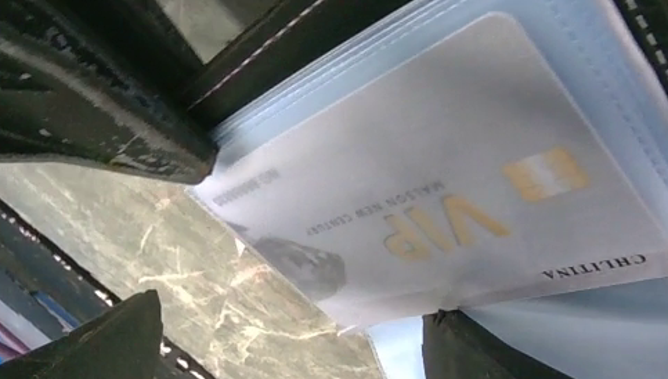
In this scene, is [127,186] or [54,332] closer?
[127,186]

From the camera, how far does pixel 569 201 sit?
3.87 inches

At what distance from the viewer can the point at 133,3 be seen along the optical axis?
0.100m

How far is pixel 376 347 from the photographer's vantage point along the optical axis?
15.7 cm

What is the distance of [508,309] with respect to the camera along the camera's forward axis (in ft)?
0.405

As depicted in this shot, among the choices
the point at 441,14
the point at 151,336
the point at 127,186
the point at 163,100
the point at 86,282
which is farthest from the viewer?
the point at 86,282

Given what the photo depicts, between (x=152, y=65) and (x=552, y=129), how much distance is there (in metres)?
0.068

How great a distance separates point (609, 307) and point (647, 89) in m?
0.048

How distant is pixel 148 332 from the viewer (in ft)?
0.439

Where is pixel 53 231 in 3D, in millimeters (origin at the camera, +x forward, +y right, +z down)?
(277, -133, 20)

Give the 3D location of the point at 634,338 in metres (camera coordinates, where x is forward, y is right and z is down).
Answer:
(0.115, 0.057, 0.028)

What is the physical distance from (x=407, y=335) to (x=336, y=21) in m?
0.085

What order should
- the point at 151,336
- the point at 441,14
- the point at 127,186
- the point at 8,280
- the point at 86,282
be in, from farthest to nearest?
the point at 8,280, the point at 86,282, the point at 127,186, the point at 151,336, the point at 441,14

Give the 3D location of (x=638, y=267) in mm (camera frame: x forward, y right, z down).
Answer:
(103, 52, 13)

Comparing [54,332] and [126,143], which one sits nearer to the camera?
[126,143]

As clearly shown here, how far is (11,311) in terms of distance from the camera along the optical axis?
1.306 ft

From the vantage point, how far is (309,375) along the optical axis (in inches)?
8.57

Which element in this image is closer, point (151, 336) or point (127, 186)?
point (151, 336)

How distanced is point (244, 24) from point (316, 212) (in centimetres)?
4.6

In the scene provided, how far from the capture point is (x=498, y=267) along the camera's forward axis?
0.115 m

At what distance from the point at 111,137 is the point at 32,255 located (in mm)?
238

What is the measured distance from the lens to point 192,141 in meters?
0.112

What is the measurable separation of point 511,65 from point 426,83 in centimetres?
1.3
